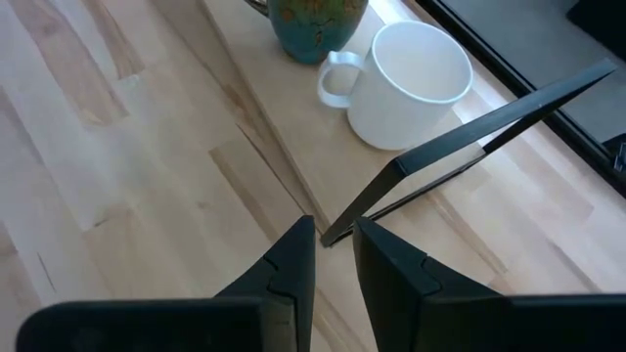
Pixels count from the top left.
(1) How far is the small white mug from the closed-fingertip point along each camera axis (x forward, y right, z up)? Report x, y, z in mm, measured from the fingertips.
Solution: (188, 85, 109)
(2) Give the handle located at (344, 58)'s location relative to the fingertip point as (x, y, z) in mm; axes follow the camera with x forward, y right, z up.
Solution: (143, 15, 113)
